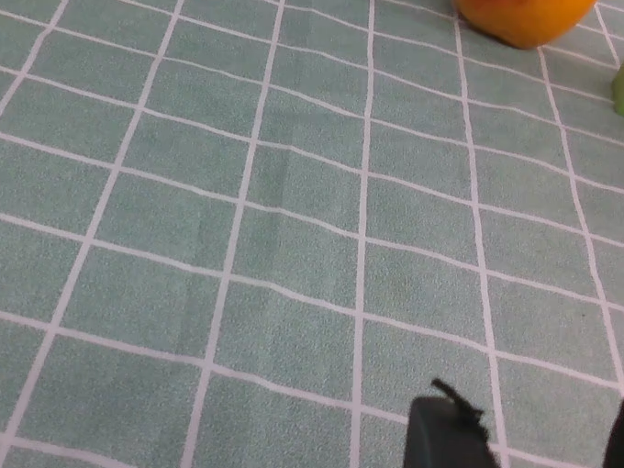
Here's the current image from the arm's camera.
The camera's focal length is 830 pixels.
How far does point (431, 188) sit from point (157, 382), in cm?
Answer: Approximately 16.2 cm.
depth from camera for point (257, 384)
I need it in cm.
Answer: That's 25.0 cm.
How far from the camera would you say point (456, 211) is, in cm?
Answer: 34.8 cm, roughly.
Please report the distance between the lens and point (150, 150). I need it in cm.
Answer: About 31.3 cm from the camera.
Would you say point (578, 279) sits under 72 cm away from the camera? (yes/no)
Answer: yes
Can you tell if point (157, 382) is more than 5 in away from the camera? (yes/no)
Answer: yes
